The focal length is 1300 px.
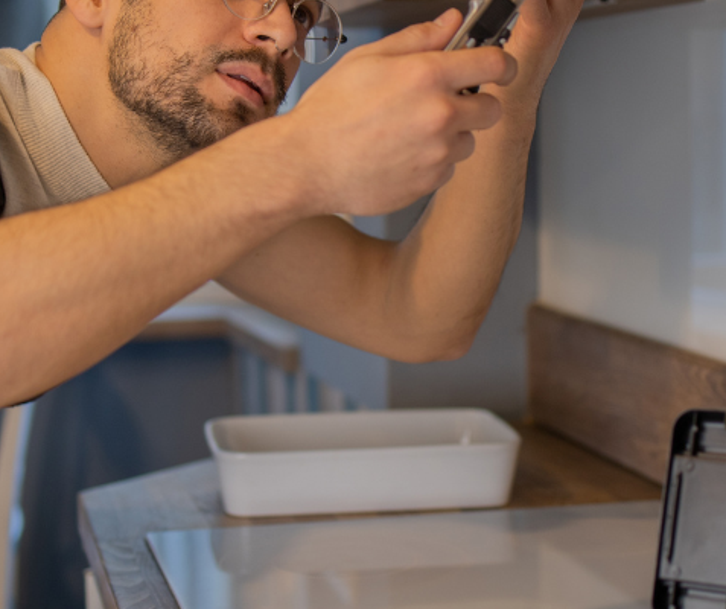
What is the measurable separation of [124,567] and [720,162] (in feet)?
2.83

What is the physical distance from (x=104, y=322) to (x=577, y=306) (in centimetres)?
132

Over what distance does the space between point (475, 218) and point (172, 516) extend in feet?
1.77

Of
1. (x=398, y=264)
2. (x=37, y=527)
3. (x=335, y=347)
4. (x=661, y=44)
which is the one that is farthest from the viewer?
(x=37, y=527)

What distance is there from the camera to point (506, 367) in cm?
214

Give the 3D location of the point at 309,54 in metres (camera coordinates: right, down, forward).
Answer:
(-0.06, -0.26, 1.37)

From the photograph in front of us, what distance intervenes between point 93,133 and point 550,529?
2.15ft

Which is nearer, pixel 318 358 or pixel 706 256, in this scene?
pixel 706 256

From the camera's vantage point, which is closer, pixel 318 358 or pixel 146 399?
pixel 318 358

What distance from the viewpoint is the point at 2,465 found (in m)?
2.54

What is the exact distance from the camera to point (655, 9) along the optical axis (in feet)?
5.80

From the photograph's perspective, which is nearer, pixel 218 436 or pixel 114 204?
pixel 114 204

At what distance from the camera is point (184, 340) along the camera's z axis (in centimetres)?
329

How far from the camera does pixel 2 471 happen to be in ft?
8.32

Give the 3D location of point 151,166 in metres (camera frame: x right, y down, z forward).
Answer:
(-0.21, -0.14, 1.33)

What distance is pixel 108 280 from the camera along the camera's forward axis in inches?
31.2

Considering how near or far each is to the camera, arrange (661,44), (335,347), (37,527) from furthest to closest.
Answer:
(37,527) → (335,347) → (661,44)

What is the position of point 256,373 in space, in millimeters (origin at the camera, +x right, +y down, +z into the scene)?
(-260, 169, 3188)

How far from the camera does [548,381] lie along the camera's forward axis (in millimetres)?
2048

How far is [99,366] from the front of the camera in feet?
10.4

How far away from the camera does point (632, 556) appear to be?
4.39 feet

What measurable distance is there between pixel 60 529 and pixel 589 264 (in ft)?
5.66

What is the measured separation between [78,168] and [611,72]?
94 centimetres
